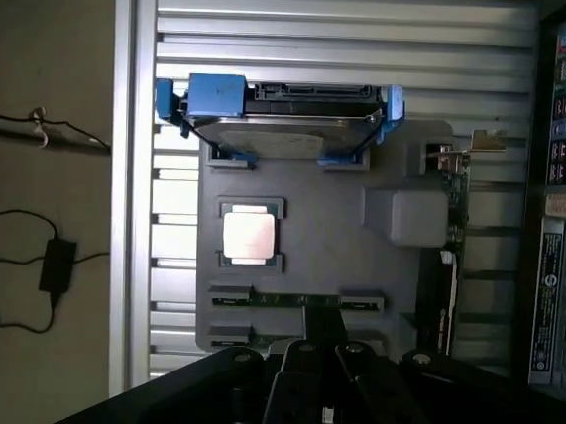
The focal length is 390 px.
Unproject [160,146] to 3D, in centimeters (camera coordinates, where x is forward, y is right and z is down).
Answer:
(34.7, -10.9, -5.9)

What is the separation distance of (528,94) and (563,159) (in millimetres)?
72

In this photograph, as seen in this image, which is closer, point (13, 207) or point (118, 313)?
point (118, 313)

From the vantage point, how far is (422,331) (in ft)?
0.961

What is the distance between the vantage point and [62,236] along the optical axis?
3.944 ft

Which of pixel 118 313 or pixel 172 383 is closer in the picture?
pixel 172 383

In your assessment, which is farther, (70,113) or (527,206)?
(70,113)

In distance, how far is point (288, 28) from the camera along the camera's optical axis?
337 mm

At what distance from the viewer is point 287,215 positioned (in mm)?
337

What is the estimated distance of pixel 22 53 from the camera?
119.4 centimetres

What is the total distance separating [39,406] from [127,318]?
3.968ft

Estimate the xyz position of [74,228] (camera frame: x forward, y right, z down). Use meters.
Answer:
(1.199, -0.637, 0.050)

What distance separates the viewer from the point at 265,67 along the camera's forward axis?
34.0 cm

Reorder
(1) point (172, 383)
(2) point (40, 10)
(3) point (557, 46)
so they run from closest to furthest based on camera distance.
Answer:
(1) point (172, 383), (3) point (557, 46), (2) point (40, 10)

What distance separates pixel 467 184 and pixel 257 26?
0.726 feet

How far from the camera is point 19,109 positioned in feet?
3.942

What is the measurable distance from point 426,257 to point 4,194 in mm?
1335

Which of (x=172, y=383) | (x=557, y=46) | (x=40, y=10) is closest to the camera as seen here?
(x=172, y=383)

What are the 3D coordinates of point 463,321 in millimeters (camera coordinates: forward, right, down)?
(346, 162, 98)

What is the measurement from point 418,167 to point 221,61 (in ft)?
0.629

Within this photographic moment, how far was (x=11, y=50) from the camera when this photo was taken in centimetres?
119.6

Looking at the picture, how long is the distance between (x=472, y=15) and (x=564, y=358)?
0.298 metres

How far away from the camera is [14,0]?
1187 millimetres
